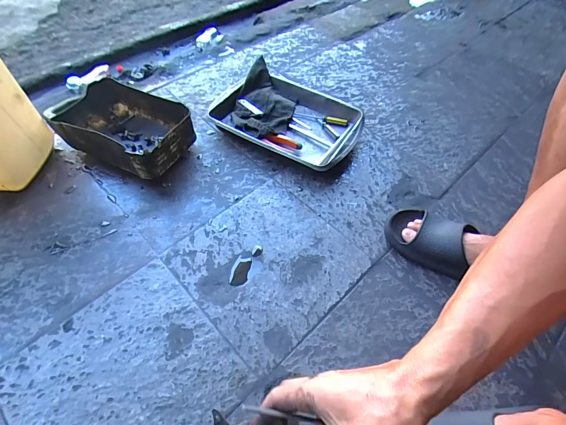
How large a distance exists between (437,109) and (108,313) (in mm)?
906

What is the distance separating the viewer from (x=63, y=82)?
3.252 feet

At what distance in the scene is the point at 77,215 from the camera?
66.0 centimetres

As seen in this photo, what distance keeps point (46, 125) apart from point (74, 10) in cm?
87.8

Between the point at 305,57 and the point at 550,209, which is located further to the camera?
the point at 305,57

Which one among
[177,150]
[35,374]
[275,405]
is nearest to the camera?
[275,405]

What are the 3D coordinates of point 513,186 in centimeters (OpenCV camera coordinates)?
(52.0, -5.9, 72.4)

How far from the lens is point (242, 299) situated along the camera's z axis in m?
0.568

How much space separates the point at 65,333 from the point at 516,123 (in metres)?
1.108

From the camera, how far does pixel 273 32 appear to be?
1.118 metres

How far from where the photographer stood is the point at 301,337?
535 millimetres

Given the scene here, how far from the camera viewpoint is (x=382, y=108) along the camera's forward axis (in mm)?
873

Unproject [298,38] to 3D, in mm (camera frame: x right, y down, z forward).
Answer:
(51, -570, 1056)

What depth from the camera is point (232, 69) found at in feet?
3.180

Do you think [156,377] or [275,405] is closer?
[275,405]

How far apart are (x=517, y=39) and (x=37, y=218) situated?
59.64 inches

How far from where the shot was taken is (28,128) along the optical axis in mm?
682

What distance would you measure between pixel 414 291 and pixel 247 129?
19.74 inches

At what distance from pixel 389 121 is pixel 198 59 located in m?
0.646

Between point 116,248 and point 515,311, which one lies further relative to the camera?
point 116,248

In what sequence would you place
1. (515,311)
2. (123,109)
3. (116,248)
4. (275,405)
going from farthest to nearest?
(123,109) → (116,248) → (275,405) → (515,311)

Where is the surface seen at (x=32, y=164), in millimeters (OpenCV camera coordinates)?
(-524, -100, 673)

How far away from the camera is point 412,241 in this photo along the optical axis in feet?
1.955
